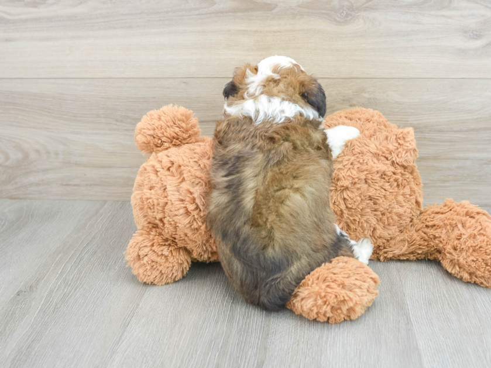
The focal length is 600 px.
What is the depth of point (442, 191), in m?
0.790
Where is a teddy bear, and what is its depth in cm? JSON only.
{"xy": [354, 204], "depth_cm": 63.0}
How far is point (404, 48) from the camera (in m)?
0.716
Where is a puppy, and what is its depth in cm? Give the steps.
Location: (275, 182)
Endpoints: (274, 56), (277, 309)
Span in the image = sqrt((277 - 274)^2 + (309 - 56)^2) = 253 px
True span ≈ 24.5 cm
Distance from the camera = focal length * true span / span in the image = 600 * 24.5 / 253 = 58.1 cm
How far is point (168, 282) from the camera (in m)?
0.645
